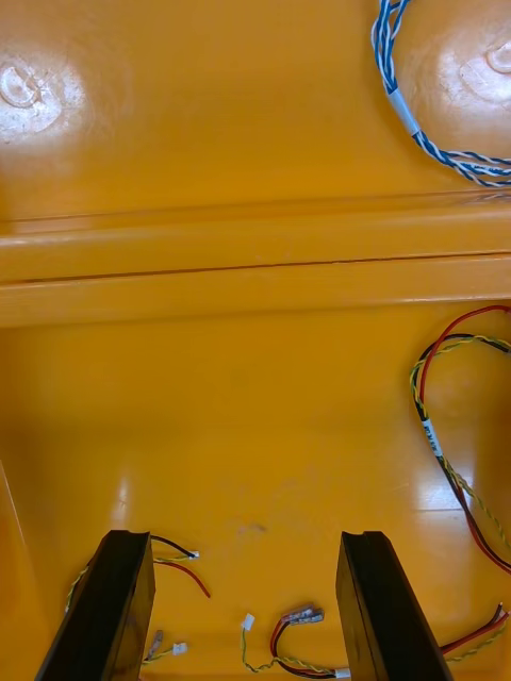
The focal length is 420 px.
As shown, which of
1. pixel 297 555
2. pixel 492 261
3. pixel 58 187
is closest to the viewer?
pixel 492 261

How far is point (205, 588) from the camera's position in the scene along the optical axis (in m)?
0.26

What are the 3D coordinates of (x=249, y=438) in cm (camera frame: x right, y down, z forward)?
(0.2, 5.3, 22.8)

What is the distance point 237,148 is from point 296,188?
0.03 m

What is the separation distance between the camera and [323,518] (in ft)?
0.80

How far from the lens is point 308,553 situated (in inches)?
9.84

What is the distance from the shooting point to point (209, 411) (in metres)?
0.22

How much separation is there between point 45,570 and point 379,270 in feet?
0.87

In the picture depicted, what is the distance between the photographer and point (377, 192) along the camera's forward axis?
7.40 inches

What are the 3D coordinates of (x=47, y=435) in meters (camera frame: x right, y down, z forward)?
(-0.109, 0.052, 0.229)

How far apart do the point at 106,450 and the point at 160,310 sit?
0.408ft

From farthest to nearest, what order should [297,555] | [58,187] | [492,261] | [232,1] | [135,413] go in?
1. [297,555]
2. [135,413]
3. [58,187]
4. [232,1]
5. [492,261]

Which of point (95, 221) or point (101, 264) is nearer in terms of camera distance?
point (101, 264)

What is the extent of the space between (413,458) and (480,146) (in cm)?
15.7

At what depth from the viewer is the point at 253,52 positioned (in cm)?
17.2

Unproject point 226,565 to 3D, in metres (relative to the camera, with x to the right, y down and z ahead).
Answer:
(-0.012, 0.137, 0.254)

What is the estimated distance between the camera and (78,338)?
0.21 metres

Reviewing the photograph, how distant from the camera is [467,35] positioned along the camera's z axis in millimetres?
168

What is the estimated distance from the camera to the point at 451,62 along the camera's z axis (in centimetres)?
17.2

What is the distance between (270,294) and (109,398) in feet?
0.41

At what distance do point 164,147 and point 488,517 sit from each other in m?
0.26

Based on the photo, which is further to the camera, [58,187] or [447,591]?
[447,591]

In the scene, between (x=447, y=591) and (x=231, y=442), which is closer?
(x=231, y=442)
